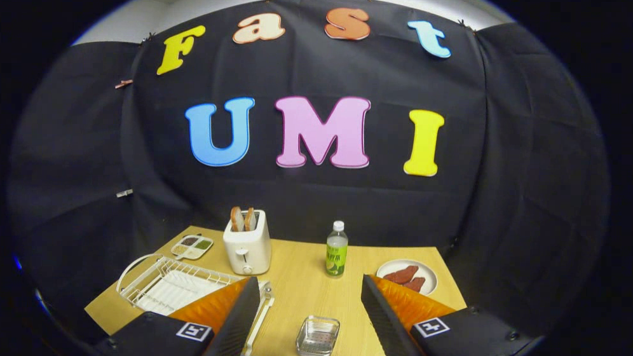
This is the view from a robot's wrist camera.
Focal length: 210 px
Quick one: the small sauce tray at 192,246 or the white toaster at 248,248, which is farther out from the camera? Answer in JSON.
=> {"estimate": "small sauce tray"}
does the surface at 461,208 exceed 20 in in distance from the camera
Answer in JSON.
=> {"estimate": true}
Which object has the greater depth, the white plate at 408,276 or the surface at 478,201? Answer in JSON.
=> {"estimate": "surface at 478,201"}
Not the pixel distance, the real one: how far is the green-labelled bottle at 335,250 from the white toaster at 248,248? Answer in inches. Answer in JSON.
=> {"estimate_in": 9.8}
